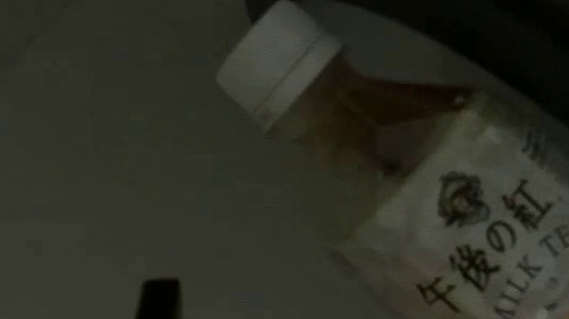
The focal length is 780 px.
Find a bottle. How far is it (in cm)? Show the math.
Pixel: (457, 207)
Edge pixels: (402, 315), (548, 140)
Size in pixels = √((548 − 402)² + (315 − 140)²) = 228 px
True size ≈ 5.7 cm
Depth = focal length × true size / size in pixels = 780 × 5.7 / 228 = 19.5 cm
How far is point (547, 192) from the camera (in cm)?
19.0
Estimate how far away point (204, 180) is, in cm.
39.9
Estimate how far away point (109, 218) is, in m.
0.397
